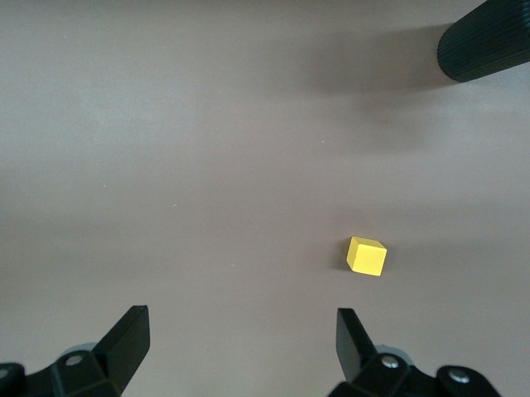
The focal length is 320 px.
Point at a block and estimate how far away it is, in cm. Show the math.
Pixel: (367, 252)
Endpoints: (348, 251), (384, 260)
Apparent size = √((384 − 348)² + (260 − 251)²) = 37 px
Physical size ≈ 6.2 cm
Depth = focal length × physical size / apparent size = 320 × 6.2 / 37 = 53.6 cm
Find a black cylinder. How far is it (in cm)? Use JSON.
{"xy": [489, 41], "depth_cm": 40.0}
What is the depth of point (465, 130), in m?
0.538
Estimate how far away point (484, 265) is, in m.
0.577
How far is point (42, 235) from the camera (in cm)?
59.0
